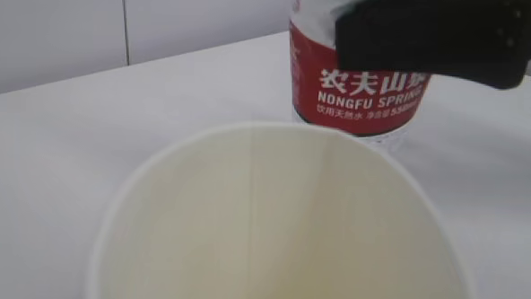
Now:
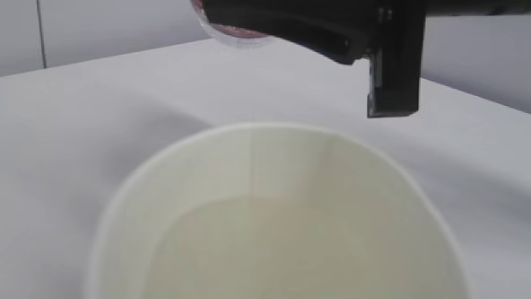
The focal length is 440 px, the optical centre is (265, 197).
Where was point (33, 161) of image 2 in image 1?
[133, 148]
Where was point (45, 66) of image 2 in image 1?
[128, 63]
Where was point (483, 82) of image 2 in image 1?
out of view
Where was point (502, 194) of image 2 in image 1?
out of view
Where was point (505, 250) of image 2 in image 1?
out of view
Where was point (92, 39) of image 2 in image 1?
[169, 38]
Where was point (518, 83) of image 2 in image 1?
out of view
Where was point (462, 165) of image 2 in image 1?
out of view
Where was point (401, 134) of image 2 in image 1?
[477, 119]
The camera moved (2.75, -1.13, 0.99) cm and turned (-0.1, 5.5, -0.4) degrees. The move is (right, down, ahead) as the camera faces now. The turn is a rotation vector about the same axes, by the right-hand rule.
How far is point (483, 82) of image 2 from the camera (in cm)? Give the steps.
Match in image 1: out of view, so can't triangulate
Depth: about 56.5 cm
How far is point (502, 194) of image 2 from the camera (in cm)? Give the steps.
Match in image 1: out of view, so can't triangulate
Depth: about 34.6 cm
